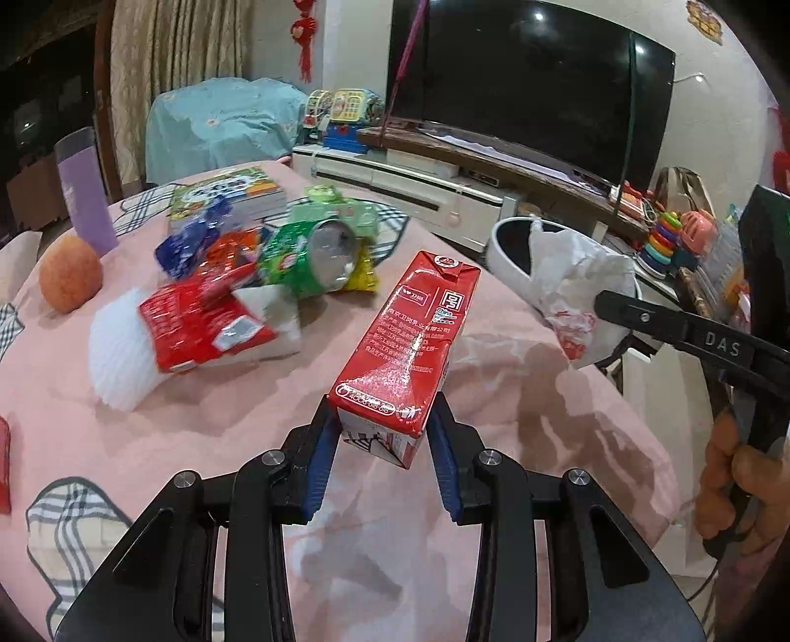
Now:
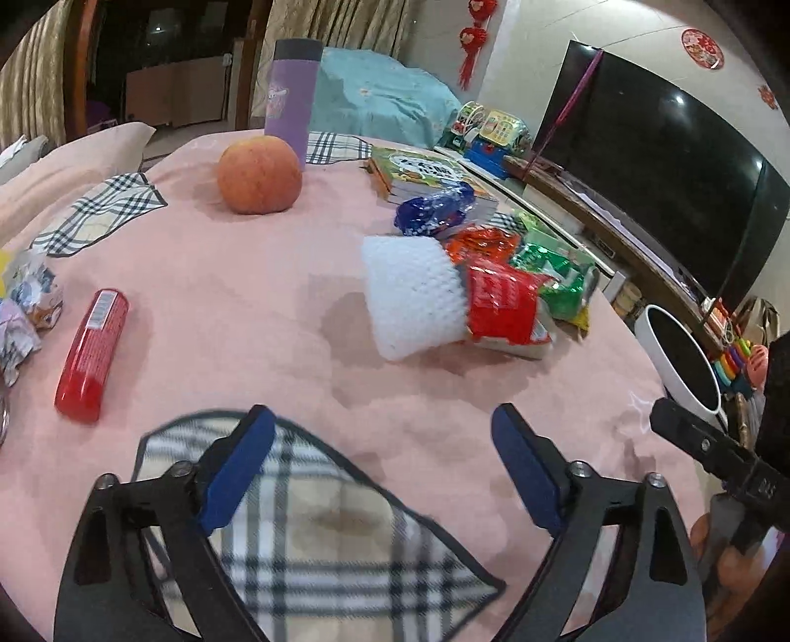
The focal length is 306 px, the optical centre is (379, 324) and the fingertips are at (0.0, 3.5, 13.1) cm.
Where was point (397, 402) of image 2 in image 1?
[141, 443]
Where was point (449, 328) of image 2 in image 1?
[143, 370]
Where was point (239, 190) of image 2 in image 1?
[56, 297]
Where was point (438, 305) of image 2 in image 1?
[128, 353]
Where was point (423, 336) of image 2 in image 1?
[128, 384]
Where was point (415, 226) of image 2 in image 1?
[176, 264]
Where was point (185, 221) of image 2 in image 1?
[31, 339]
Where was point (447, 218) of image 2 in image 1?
[201, 241]
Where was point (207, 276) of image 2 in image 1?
[43, 384]
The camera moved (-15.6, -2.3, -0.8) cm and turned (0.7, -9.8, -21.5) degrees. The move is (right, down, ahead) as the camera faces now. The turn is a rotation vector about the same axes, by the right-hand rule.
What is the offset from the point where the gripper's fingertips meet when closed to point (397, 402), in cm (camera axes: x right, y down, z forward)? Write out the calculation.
Match in image 1: (141, 443)
Lens distortion: too large to triangulate
Depth ~ 17.2 cm
Right of the camera = (x - centre x) * depth / focal length = (397 - 379) * 17.2 / 306 = 1.0 cm
Down from the camera = (y - centre y) * depth / focal length = (402 - 324) * 17.2 / 306 = 4.4 cm
From the fingertips = (right, down, depth) - fingertips = (1.0, 4.4, 17.2) - (0.0, 3.5, 13.1) = (1.0, 0.9, 4.1) cm
If I closed now, would that point be between the fingertips? no
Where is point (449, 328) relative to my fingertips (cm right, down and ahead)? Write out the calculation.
Match in image 1: (143, 370)
Lens distortion: too large to triangulate
Depth ~ 17.2 cm
Right of the camera = (x - centre x) * depth / focal length = (449 - 379) * 17.2 / 306 = 3.9 cm
Down from the camera = (y - centre y) * depth / focal length = (328 - 324) * 17.2 / 306 = 0.2 cm
From the fingertips = (right, down, depth) - fingertips = (3.9, 0.2, 17.2) - (0.0, 3.5, 13.1) = (3.9, -3.3, 4.1) cm
If I closed now, would that point be between the fingertips? no
